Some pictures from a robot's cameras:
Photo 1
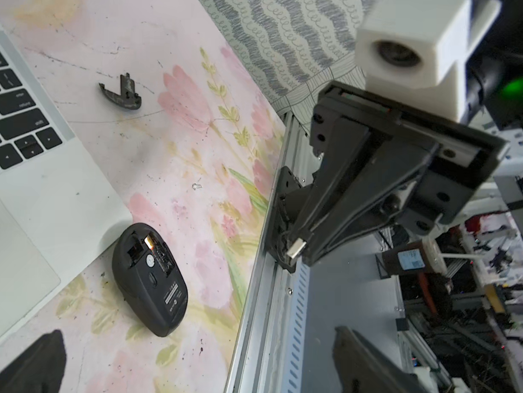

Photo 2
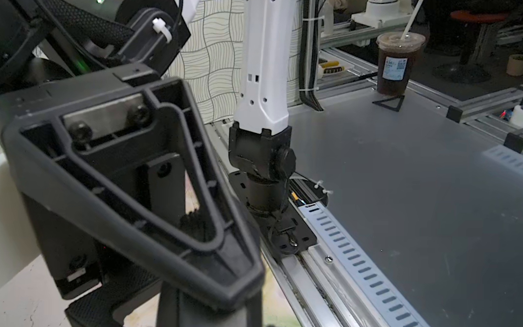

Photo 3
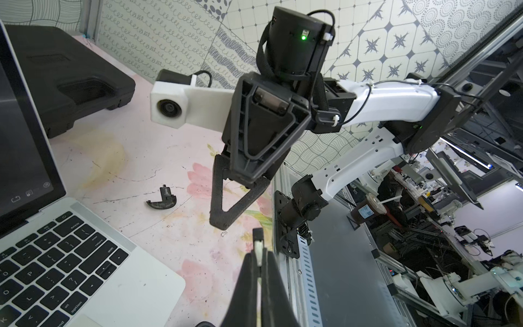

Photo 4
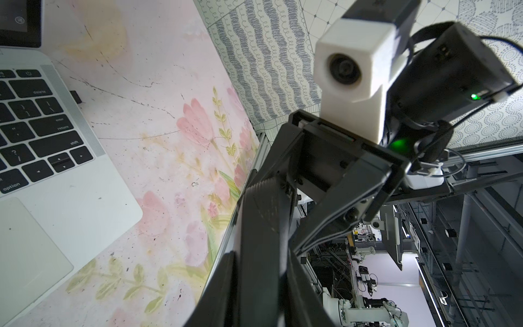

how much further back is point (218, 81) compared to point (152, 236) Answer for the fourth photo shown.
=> Approximately 25.4 centimeters.
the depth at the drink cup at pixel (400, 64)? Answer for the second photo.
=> Approximately 81.1 centimeters.
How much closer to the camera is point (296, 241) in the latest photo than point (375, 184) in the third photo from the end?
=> 48.6 centimeters.
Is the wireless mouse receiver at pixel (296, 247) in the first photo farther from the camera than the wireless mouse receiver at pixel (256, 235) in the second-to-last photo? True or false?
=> True.
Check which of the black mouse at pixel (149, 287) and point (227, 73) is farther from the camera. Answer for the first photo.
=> Point (227, 73).
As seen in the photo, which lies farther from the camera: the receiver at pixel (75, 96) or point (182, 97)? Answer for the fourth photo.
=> Point (182, 97).
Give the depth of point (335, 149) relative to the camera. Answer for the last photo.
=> Approximately 14.3 centimeters.
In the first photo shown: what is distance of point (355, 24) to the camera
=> Approximately 61.7 centimeters.
